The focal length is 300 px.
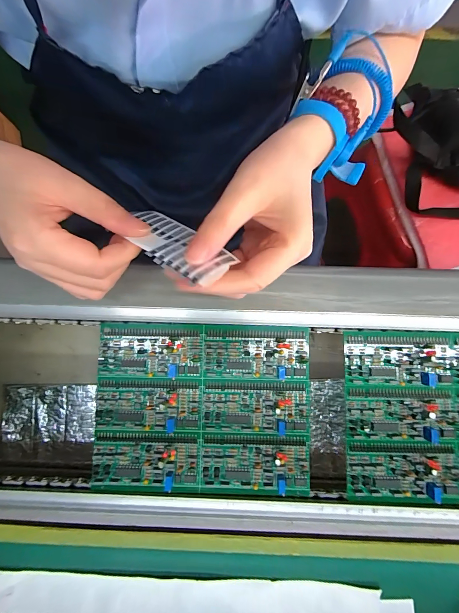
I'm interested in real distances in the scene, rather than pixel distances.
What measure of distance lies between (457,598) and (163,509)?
0.22 m

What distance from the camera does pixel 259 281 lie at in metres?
0.17

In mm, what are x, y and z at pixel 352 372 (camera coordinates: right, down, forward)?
(95, 51, 235)

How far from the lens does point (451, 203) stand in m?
0.52

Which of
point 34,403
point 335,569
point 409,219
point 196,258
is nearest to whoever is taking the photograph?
point 196,258

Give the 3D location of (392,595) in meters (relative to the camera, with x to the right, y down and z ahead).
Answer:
(0.115, 0.203, 0.213)

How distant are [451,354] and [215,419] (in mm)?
192

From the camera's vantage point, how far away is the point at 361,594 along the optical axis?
0.21m

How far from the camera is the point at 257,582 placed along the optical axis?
21.4 centimetres

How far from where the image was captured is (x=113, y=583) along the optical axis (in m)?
0.21

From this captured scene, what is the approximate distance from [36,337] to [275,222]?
0.31 m

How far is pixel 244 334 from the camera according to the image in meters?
0.24

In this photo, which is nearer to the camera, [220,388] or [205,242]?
[205,242]

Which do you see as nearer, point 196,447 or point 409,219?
point 196,447

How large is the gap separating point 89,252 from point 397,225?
1.808 feet

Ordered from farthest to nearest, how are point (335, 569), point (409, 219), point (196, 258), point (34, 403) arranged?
point (409, 219) > point (34, 403) > point (335, 569) > point (196, 258)

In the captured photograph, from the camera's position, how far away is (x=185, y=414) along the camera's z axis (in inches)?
9.32

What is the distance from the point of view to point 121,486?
0.759ft

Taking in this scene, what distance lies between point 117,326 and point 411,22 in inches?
13.26

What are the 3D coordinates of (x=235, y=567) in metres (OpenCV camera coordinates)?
(0.004, 0.186, 0.217)

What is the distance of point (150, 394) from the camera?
24.0 cm

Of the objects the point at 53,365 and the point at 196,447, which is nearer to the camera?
the point at 196,447

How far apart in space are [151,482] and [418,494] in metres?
0.20
